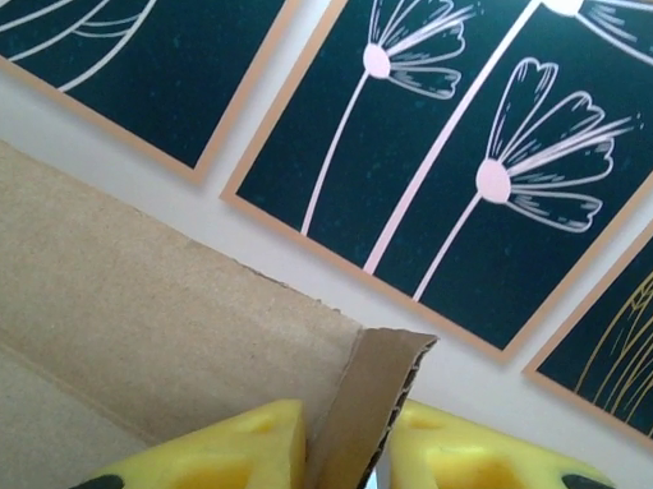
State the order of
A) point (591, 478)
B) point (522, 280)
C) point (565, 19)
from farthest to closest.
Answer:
point (522, 280), point (565, 19), point (591, 478)

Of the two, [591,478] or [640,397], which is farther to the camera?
[640,397]

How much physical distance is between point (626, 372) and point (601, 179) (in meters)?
0.210

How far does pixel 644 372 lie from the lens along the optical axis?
51.4cm

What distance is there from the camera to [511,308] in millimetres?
493

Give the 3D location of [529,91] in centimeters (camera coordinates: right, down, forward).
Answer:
(17.4, -13.1, 42.7)

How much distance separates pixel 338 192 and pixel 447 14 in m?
0.174

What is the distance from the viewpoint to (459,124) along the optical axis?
1.434 ft

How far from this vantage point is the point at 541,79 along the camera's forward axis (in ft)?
1.389

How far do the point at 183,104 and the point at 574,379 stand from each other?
0.469 metres

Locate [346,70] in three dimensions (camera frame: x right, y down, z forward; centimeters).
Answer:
(1.7, -14.7, 42.4)

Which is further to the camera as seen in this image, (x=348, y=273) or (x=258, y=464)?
(x=348, y=273)

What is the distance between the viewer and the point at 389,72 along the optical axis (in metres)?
0.424

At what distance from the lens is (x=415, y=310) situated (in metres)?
0.495

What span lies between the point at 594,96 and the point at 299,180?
26.5cm

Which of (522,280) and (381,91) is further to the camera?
(522,280)

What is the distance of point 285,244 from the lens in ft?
1.556

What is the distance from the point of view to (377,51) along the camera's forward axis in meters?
0.419

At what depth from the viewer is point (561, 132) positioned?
0.437 meters

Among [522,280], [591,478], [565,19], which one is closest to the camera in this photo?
[591,478]

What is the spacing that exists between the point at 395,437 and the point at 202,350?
0.076 meters

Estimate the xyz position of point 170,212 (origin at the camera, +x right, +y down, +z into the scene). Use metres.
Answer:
(-0.143, -0.030, 0.465)

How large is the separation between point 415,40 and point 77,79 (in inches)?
11.44
